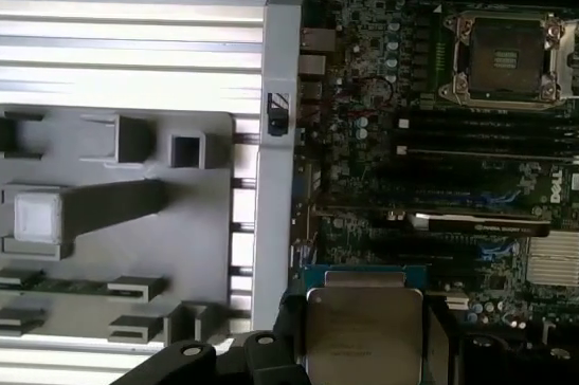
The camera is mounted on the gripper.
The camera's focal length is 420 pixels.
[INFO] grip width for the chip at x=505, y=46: 59 millimetres
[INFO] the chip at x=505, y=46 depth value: 333 millimetres
